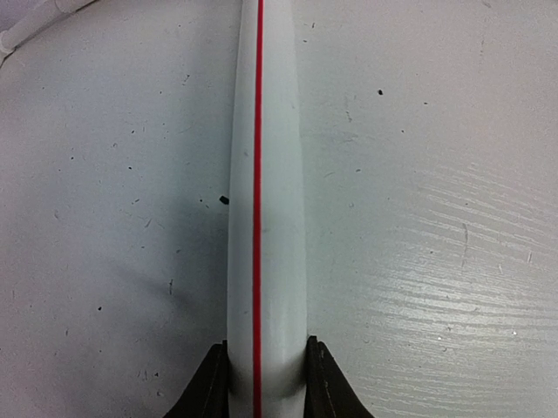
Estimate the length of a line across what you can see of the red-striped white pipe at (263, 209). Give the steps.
Real size ≈ 2.6 cm
Edges: (230, 209), (302, 209)
Apparent size = 302 - 230 = 72 px
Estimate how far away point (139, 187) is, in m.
0.131
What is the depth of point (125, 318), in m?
0.114
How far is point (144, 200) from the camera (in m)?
0.128
